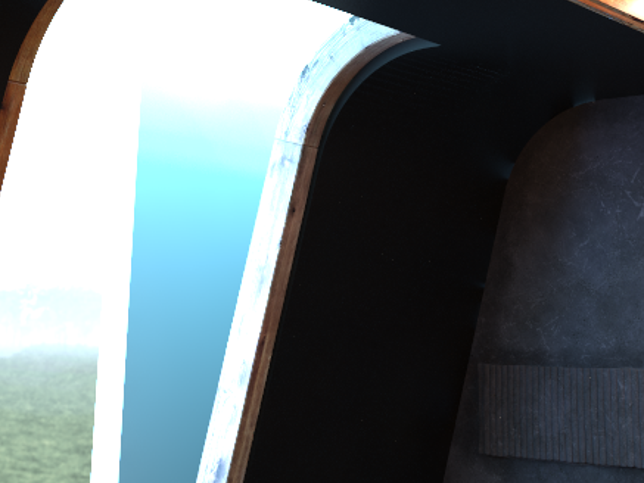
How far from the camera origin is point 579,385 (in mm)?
6690

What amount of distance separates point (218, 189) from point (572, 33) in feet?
8.13

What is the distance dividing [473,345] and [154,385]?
171cm

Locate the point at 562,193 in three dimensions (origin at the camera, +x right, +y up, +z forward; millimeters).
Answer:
(1234, 256, 6838)

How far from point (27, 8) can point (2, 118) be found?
427 millimetres

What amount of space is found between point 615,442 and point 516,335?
2.38 feet

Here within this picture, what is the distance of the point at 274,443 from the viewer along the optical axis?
607 centimetres

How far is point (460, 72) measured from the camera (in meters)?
5.99

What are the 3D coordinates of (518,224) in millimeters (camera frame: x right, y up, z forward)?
(1026, 100, 6990)

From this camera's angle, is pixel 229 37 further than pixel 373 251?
Yes

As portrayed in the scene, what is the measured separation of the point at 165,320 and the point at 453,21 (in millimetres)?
2465

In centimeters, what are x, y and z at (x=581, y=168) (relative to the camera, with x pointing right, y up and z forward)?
(132, 38, 678)

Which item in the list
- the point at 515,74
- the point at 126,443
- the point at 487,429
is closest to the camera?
the point at 515,74

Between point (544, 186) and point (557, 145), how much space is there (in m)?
0.23

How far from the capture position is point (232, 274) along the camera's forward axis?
23.4 ft

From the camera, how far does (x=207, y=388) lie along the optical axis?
696 centimetres

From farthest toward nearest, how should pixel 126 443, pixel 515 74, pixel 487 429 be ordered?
pixel 487 429 > pixel 126 443 > pixel 515 74

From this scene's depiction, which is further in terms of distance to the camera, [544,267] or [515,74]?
[544,267]

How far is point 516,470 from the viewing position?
6.91m

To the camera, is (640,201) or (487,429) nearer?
(640,201)

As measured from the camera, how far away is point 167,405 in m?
6.74

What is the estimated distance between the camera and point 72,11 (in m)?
6.30

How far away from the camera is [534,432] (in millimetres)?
6832
